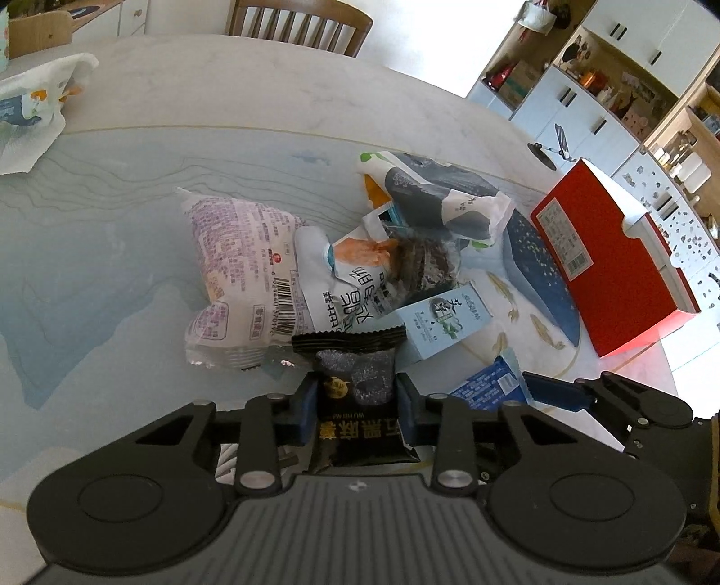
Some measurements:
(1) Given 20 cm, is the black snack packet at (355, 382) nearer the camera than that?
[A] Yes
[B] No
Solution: A
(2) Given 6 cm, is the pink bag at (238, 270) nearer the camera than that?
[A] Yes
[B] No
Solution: B
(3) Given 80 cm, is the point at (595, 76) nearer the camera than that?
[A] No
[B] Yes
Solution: A
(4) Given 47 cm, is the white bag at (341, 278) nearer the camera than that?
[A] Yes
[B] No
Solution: A
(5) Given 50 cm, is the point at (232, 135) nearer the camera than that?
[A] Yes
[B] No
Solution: A
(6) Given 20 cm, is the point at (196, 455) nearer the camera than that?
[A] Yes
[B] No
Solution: A
